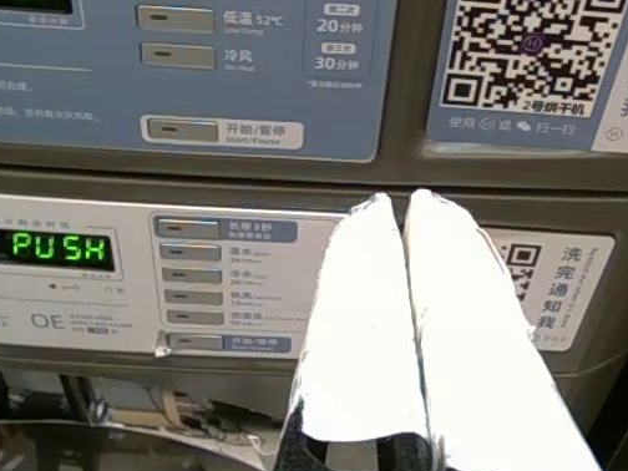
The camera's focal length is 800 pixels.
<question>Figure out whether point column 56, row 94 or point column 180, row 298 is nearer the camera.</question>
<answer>Point column 56, row 94 is nearer.</answer>
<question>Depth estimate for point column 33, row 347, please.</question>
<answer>Maybe 43.6 centimeters.</answer>
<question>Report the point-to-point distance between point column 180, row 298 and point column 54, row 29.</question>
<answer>Looks like 14.8 centimeters.</answer>
